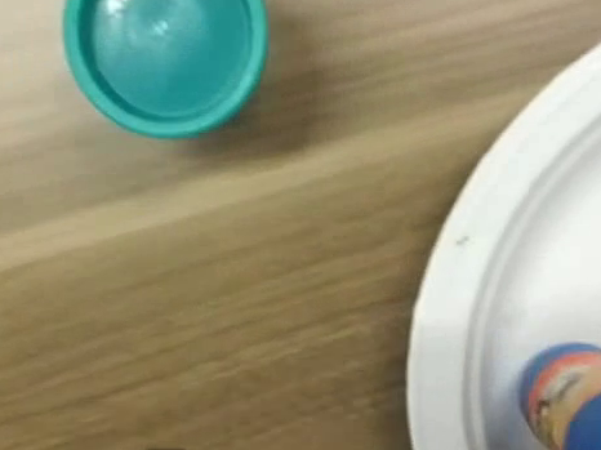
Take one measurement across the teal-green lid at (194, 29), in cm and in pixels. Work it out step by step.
Actual span ≈ 4.9 cm
Edges: (65, 29), (266, 29)
Span in the image = 266 − 65 = 201 px
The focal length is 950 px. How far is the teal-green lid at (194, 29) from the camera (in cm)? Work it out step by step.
Depth = focal length × actual span ÷ span in the image = 950 × 4.9 ÷ 201 = 23.2 cm
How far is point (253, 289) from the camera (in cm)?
29.9
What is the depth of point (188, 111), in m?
0.24
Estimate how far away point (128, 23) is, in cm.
23.6
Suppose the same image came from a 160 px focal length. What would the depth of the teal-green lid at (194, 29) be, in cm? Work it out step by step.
Depth = focal length × actual span ÷ span in the image = 160 × 4.9 ÷ 201 = 3.9 cm
